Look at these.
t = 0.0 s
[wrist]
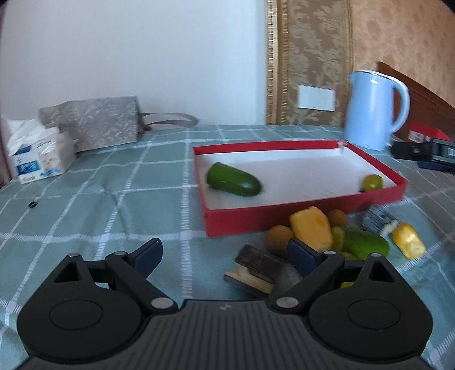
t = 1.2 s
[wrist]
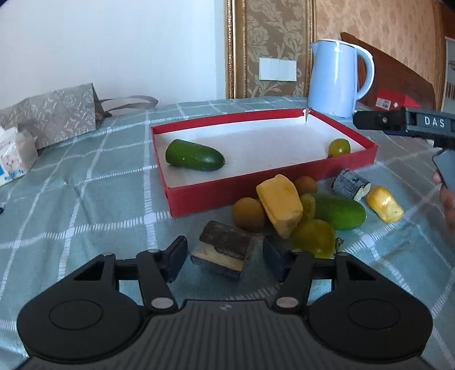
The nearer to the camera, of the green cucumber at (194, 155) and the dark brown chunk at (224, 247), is the dark brown chunk.
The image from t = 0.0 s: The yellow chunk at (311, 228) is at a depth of 0.167 m.
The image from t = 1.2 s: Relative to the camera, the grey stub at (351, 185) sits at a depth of 0.194 m.
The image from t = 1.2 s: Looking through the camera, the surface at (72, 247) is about 0.157 m away.
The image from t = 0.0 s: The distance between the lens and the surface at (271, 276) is 0.132 m.
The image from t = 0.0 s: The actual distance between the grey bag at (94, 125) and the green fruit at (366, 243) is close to 0.561 m.
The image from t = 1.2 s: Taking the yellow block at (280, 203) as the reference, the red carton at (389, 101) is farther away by 0.416 m.
